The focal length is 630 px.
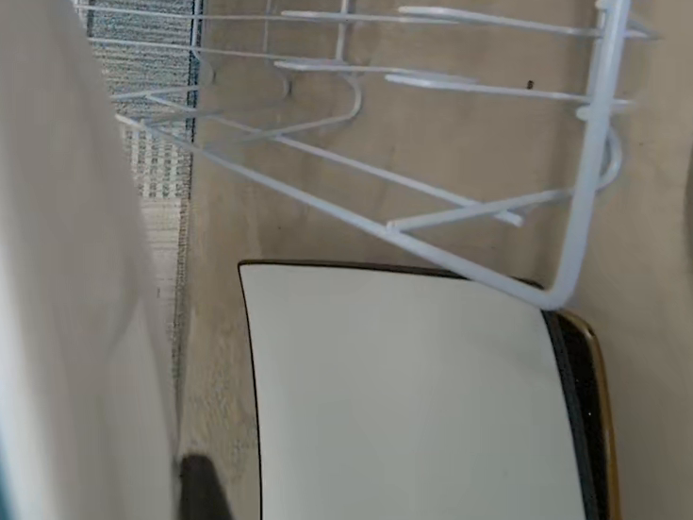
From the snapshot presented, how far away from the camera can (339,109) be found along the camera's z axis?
41.7 centimetres

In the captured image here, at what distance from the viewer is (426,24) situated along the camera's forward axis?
1.180 feet

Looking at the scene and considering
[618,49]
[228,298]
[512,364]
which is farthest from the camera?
[228,298]

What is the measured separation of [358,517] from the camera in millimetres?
380

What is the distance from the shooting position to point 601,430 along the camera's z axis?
0.954ft

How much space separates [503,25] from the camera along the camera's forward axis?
1.061 feet

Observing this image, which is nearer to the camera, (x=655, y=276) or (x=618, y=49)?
(x=618, y=49)

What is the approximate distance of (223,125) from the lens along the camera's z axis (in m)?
0.525

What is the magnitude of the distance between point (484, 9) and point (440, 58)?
0.107 ft

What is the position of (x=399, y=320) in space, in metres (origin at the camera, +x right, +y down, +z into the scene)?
(0.021, 0.025, 0.342)

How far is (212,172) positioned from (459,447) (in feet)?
1.011

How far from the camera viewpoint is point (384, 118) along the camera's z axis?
38.9 centimetres

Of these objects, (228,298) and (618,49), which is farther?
(228,298)

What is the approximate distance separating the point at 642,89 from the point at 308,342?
0.207 meters

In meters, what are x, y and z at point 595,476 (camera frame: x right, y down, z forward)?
(0.084, 0.069, 0.286)

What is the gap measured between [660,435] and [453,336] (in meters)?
0.077

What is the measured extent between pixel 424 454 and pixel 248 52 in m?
0.296

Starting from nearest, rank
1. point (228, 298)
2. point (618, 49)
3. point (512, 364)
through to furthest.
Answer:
1. point (618, 49)
2. point (512, 364)
3. point (228, 298)

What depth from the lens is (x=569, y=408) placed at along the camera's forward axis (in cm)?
27.8

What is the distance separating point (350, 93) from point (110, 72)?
10.01 inches

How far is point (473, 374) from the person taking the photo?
31.2cm

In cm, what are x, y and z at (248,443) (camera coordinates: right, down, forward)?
(-8.3, 13.3, 53.4)

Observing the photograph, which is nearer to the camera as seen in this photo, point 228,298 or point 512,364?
point 512,364
